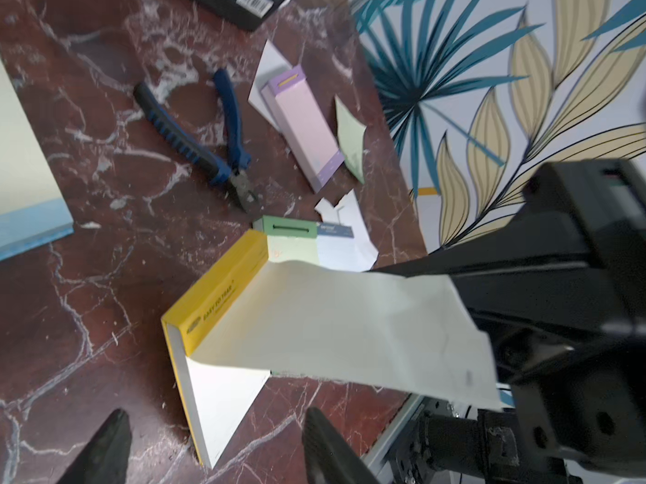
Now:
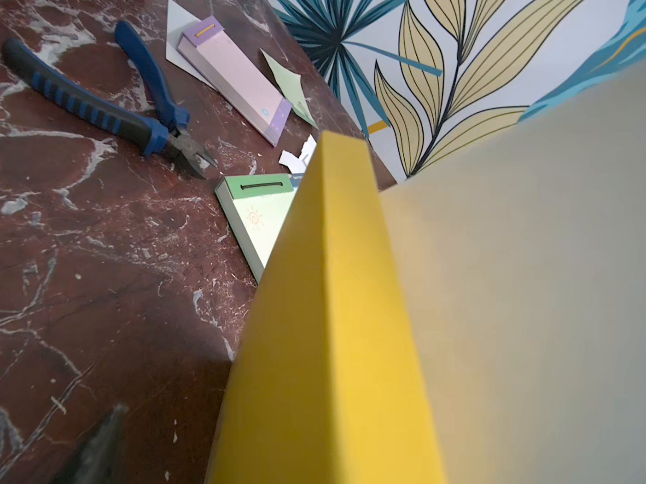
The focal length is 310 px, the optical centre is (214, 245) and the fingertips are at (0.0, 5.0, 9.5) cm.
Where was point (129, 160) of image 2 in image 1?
[196, 184]
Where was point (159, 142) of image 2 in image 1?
[222, 178]
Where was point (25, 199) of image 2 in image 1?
[125, 200]
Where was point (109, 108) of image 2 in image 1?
[194, 146]
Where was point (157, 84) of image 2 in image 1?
[233, 127]
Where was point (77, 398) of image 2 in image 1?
[125, 339]
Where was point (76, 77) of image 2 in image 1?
[177, 110]
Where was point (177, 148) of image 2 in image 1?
[233, 185]
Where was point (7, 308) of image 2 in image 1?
[100, 270]
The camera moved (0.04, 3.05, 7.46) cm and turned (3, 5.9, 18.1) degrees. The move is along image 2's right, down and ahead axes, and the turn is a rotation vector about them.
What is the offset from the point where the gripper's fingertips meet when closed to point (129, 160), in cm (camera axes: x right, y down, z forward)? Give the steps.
Same point in image 1: (196, 184)
Lens distortion: small
Without the rotation = (196, 184) rotated by (-3, -5.9, -18.1) degrees = (149, 213)
Shift in y = 213 - 160 = 53 px
Pixels from centre = 213 - 245 = -32 px
Depth = (focal length · move down - pixels from centre · move ahead) / shift = (310 · 3.05 - (-32) · 7.46) / 53 = (945.5 - (-238.72)) / 53 = 1184.22 / 53 = 22.3 cm
Right of the camera ≈ -6.1 cm
Down from the camera ≈ -5.8 cm
Offset = (right, down, depth) - fingertips = (-6.1, -5.8, 22.3) - (0.0, 5.0, 9.5) = (-6.1, -10.8, 12.8) cm
Between the fingers? no
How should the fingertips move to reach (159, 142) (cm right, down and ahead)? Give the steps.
Same point in image 1: (222, 178)
Lens distortion: small
Without the rotation = (222, 178) rotated by (-3, -5.9, -18.1) degrees = (172, 200)
Shift in y = 200 - 142 = 58 px
Pixels from centre = 200 - 245 = -45 px
Depth = (focal length · move down - pixels from centre · move ahead) / shift = (310 · 3.05 - (-45) · 7.46) / 58 = (945.5 - (-335.7)) / 58 = 1281.2 / 58 = 22.1 cm
Right of the camera ≈ -3.9 cm
Down from the camera ≈ -6.9 cm
Offset = (right, down, depth) - fingertips = (-3.9, -6.9, 22.1) - (0.0, 5.0, 9.5) = (-3.9, -11.9, 12.6) cm
Between the fingers? no
